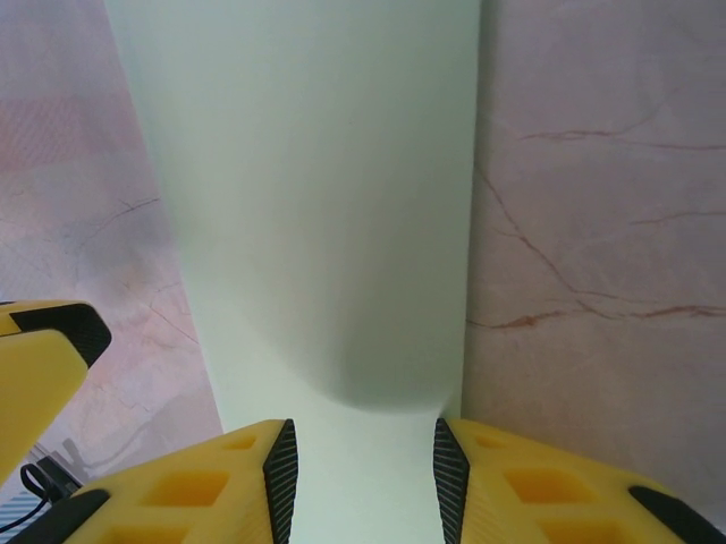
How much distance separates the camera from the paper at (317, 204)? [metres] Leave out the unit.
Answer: 0.093
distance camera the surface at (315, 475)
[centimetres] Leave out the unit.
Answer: 13.8
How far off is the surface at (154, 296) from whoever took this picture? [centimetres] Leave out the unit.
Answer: 15.9
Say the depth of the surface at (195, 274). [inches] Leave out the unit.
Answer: 5.3
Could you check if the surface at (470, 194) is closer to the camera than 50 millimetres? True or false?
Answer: False
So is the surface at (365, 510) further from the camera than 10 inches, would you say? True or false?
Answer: False
